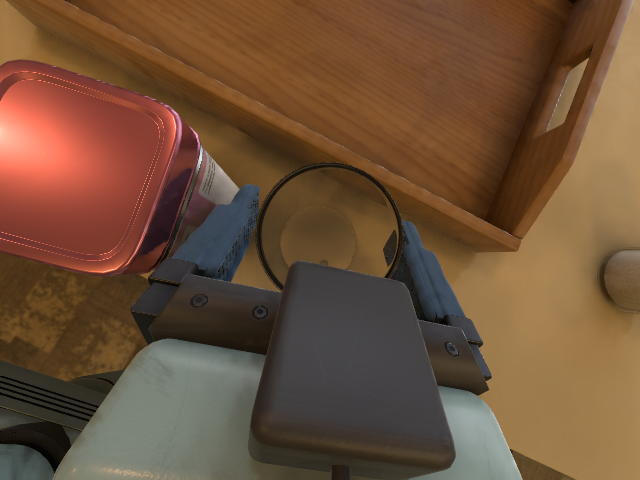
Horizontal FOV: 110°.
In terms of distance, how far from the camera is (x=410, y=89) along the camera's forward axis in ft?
0.73

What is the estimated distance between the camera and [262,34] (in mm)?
212

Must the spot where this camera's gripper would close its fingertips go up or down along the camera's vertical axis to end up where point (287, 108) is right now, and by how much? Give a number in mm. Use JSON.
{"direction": "up", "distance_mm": 108}

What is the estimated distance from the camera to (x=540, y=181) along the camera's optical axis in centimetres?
18.0

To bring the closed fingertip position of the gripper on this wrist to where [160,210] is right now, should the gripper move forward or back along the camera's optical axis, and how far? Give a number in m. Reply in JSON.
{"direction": "back", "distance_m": 0.064}

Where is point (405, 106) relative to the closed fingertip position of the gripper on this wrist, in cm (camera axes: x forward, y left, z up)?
(6.3, -7.8, 11.7)

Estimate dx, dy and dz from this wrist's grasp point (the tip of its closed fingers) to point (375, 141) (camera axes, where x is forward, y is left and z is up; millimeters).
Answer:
(57, -48, 80)

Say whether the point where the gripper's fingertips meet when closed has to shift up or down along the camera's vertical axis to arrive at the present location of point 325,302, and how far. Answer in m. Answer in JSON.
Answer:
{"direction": "down", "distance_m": 0.027}

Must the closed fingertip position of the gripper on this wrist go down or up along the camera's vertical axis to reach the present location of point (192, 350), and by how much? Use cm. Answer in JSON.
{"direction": "down", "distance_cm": 4.1}

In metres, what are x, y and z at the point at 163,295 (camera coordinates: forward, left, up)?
(0.075, 0.052, -0.018)

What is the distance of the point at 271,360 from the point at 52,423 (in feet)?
1.55

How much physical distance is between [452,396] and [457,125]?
247 mm

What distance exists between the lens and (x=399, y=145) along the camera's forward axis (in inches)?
8.54

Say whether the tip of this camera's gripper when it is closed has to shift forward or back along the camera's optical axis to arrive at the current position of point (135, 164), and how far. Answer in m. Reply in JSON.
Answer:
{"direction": "back", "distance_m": 0.066}

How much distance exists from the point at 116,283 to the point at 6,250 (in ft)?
4.42

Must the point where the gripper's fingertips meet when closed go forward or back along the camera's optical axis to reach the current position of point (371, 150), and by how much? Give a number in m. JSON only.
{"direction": "forward", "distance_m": 0.056}

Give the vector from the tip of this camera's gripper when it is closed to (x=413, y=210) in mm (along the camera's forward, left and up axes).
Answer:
(41, -77, 12)

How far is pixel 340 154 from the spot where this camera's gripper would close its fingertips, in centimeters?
5.5

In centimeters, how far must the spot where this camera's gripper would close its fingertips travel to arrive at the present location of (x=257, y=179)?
9.3

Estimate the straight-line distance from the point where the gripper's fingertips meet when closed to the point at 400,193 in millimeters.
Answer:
67
